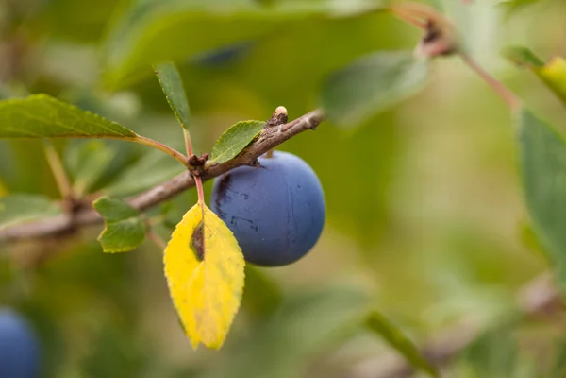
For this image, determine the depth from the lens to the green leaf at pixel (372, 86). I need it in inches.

About 8.4 in.

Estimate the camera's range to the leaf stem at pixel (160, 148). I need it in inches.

About 5.9 in.

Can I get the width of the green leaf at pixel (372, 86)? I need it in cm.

About 1.1 cm.

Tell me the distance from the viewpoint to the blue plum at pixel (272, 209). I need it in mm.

About 150 mm.

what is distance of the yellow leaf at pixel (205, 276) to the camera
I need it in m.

About 0.135 m.

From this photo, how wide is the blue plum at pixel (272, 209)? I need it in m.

About 0.016 m.

